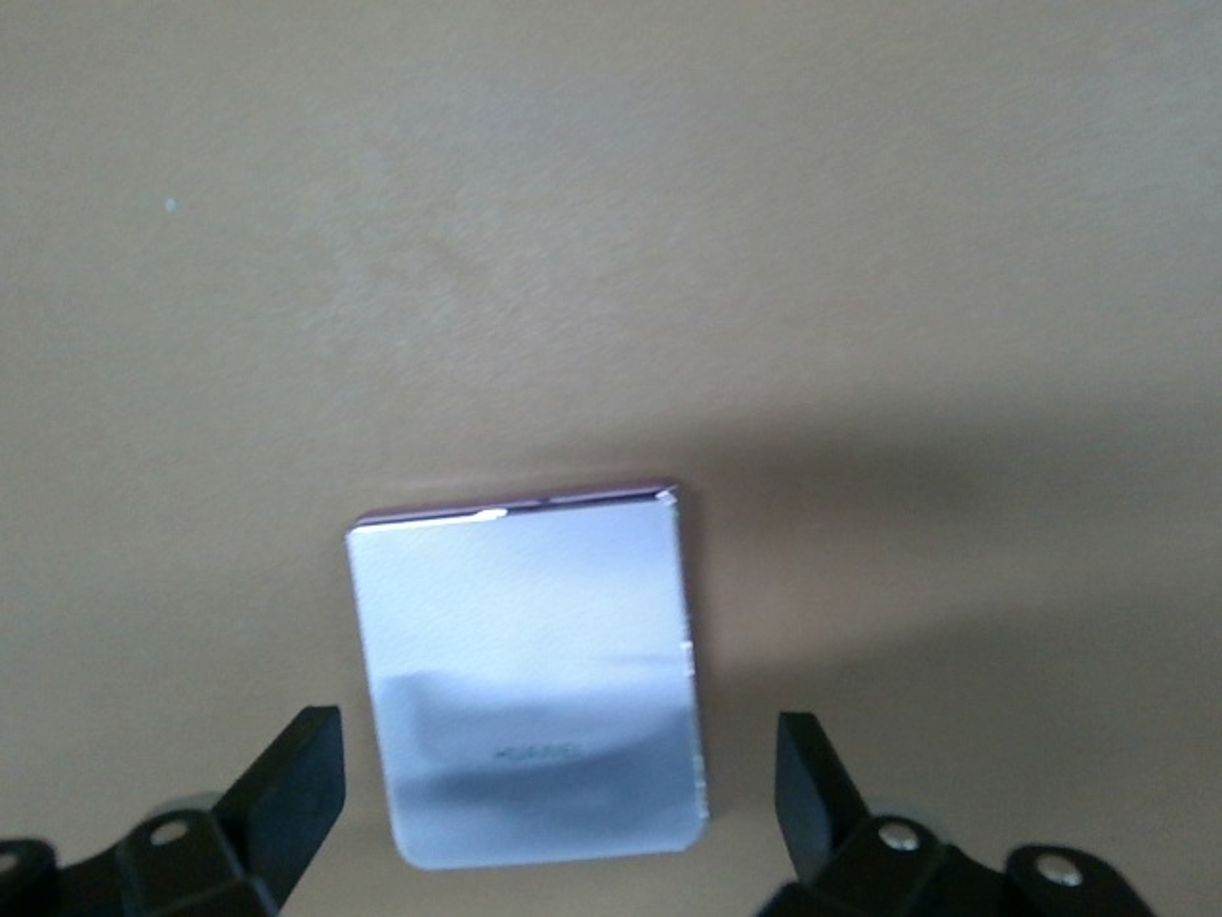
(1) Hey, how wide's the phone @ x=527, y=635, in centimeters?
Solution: ~7.5 centimeters
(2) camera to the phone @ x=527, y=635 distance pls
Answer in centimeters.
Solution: ~16.8 centimeters
